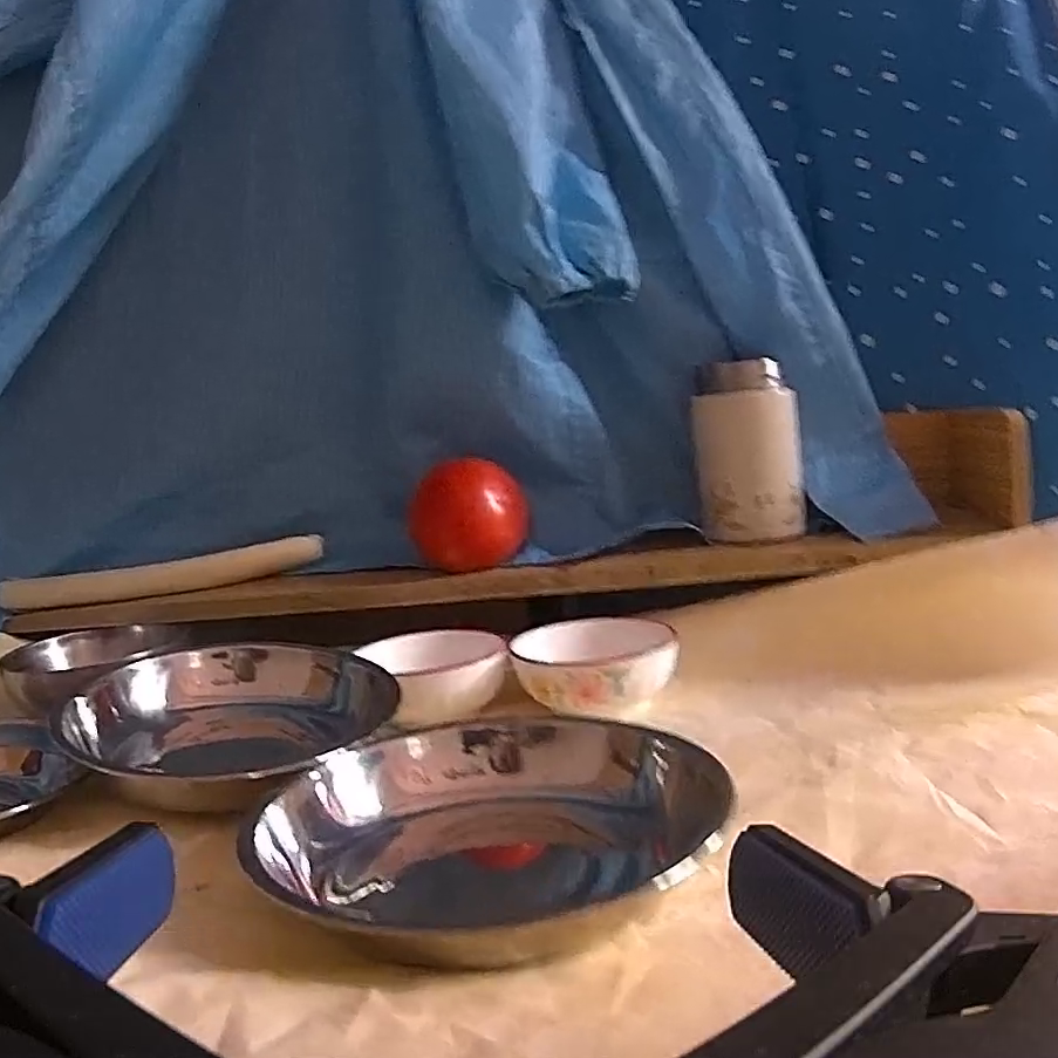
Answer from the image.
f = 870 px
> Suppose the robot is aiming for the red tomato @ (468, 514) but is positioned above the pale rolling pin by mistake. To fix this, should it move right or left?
Right.
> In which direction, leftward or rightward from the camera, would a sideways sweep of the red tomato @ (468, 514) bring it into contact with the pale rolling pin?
Leftward.
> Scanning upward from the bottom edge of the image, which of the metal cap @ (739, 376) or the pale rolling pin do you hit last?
The metal cap.
